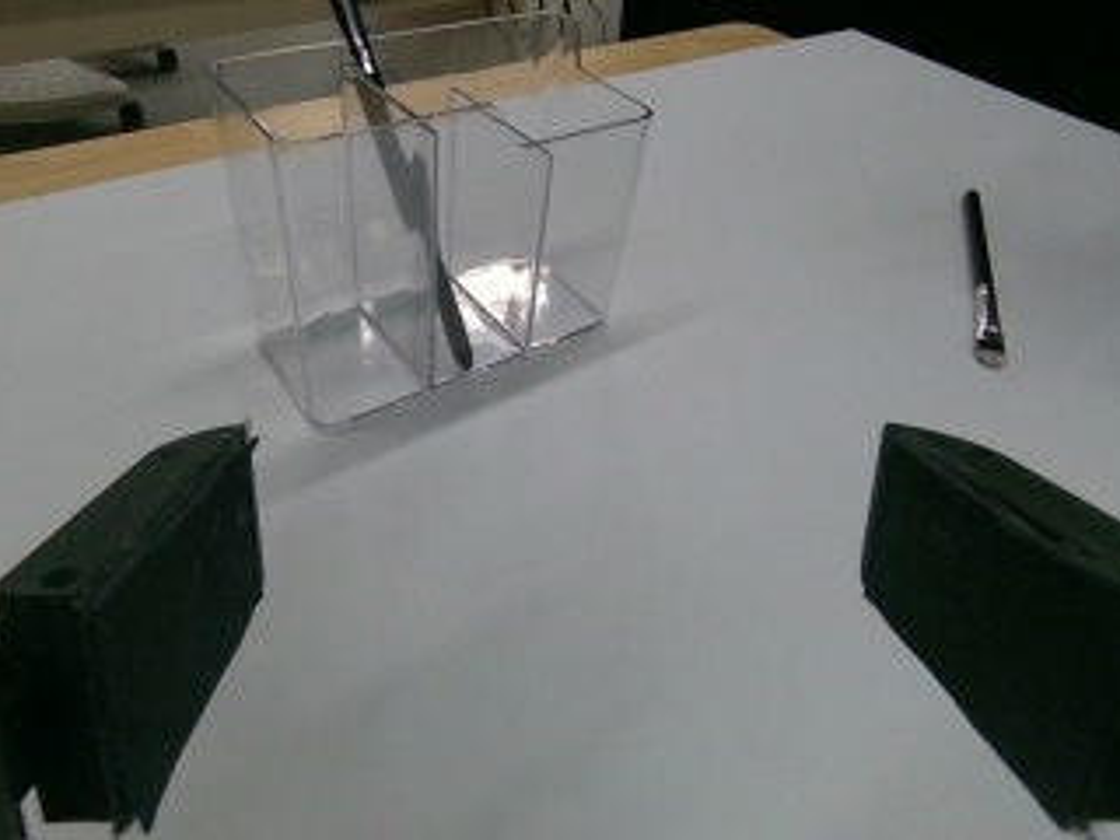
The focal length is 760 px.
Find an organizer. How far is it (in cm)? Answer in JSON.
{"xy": [439, 183], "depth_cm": 21.6}
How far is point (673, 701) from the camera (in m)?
0.20
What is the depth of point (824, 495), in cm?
24.8
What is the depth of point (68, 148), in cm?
42.7
